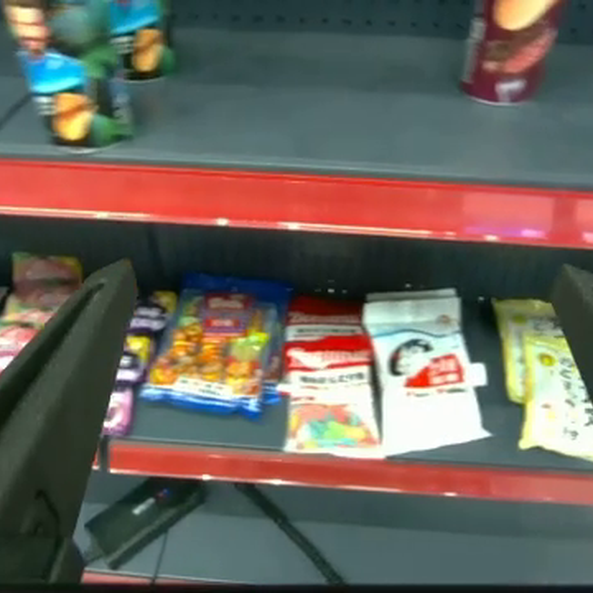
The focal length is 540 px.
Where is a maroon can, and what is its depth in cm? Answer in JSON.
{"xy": [511, 40], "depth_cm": 43.2}
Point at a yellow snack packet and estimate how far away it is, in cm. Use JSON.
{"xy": [562, 425], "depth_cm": 68.7}
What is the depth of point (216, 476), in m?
0.66
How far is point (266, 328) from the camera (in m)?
0.76
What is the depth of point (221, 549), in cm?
96.2
